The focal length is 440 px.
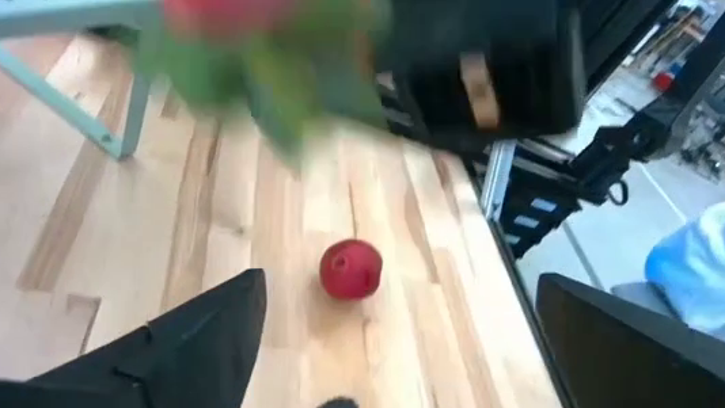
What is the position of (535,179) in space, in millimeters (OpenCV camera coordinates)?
(251, -35, 638)

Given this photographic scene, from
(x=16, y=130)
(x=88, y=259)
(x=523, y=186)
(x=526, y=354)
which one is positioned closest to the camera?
(x=88, y=259)

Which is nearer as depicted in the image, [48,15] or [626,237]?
[48,15]

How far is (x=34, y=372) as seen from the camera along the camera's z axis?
218mm

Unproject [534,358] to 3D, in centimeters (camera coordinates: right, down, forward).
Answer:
(15.6, 14.1, 39.5)

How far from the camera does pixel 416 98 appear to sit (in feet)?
0.534

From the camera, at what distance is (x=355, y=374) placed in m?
0.301

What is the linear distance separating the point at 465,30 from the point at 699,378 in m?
0.085

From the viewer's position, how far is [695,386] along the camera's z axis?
0.204 ft

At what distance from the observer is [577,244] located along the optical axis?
233.1 cm

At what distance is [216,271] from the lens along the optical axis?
1.001 ft

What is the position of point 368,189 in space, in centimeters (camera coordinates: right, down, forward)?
(0.6, -1.5, 45.3)

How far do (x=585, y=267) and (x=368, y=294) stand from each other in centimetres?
222.3

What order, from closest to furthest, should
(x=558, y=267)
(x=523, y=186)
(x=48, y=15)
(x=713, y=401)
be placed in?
(x=713, y=401), (x=48, y=15), (x=523, y=186), (x=558, y=267)

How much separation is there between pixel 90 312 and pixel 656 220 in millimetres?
3679

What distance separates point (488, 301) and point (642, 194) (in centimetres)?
358.2

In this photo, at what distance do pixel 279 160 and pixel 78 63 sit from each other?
0.190 metres

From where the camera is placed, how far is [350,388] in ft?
0.958

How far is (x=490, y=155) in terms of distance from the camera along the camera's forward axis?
1.831ft

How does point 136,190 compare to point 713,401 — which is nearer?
point 713,401

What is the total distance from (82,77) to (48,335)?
0.234 metres

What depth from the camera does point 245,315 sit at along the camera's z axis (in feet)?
0.297

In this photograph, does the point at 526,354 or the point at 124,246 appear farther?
the point at 526,354
